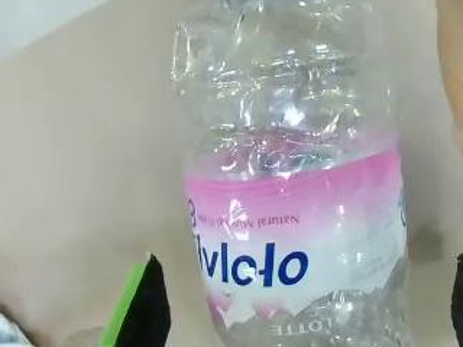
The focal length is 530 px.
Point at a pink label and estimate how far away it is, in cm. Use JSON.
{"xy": [279, 240], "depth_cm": 10.0}
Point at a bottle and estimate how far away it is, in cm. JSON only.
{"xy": [279, 70], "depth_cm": 10.0}
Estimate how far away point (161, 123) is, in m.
0.156
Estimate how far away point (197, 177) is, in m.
0.106
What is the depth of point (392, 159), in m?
0.110
